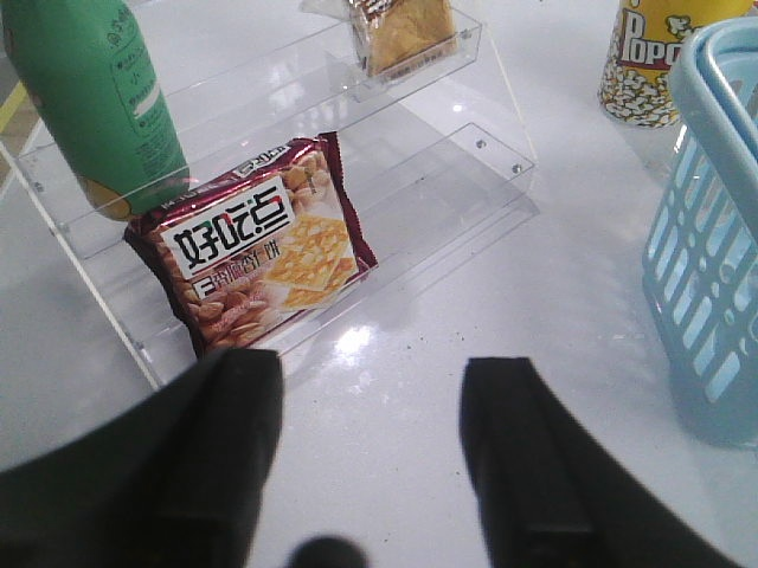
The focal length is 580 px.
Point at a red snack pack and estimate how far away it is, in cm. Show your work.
Location: (258, 247)
Edge pixels: (167, 294), (348, 201)
Span in the image = sqrt((348 - 167)**2 + (294 - 201)**2) = 203 px
Real span ~ 13.2 cm
Depth = focal length * real span / span in the image = 580 * 13.2 / 203 = 37.7 cm
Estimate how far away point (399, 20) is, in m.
0.428
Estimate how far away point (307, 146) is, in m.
0.375
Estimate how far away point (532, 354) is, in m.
0.419
